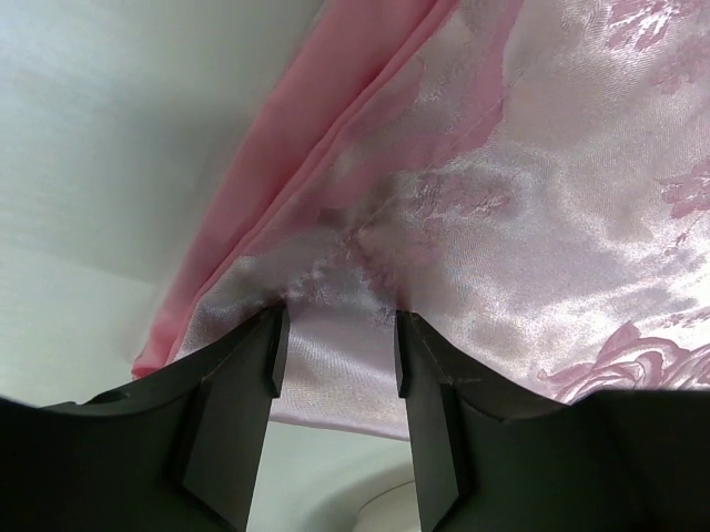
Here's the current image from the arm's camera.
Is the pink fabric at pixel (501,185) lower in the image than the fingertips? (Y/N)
N
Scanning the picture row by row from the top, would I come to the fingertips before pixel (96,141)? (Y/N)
N
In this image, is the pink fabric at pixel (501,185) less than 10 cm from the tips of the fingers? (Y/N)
Y
